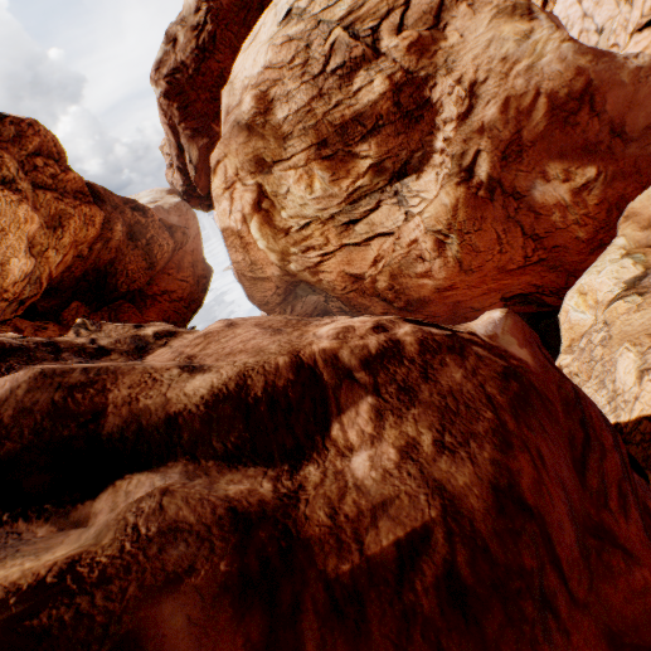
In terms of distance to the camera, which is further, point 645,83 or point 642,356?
point 645,83

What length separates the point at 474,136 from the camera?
69.4 ft

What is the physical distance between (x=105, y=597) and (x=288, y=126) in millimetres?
25278

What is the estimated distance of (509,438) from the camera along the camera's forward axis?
5.33 metres

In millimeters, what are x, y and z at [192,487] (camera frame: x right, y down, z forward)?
(-1388, 1676, 4183)

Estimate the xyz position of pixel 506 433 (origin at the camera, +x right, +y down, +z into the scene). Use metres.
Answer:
(2.36, 1.41, 5.38)

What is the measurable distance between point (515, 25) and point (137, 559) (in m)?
26.8

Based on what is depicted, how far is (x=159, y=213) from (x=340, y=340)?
41.9 metres

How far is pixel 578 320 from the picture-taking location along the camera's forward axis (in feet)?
59.7

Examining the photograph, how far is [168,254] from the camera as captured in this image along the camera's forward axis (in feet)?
127

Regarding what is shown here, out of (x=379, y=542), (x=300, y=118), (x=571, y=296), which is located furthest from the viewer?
(x=300, y=118)

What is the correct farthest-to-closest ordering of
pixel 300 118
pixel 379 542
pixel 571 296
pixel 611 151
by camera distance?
pixel 300 118 > pixel 611 151 > pixel 571 296 > pixel 379 542

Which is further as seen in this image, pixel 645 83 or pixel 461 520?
pixel 645 83

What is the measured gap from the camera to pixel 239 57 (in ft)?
93.4

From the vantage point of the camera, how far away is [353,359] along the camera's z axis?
5932mm

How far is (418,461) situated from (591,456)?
11.4 ft

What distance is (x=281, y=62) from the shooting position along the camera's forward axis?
77.7 ft

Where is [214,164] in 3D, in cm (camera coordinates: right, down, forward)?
(-771, -1120, 2742)

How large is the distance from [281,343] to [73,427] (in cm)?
299

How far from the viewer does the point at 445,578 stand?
4.08 meters

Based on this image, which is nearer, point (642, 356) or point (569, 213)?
point (642, 356)

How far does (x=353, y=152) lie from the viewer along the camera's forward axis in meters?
23.5

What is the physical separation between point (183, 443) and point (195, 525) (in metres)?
1.26
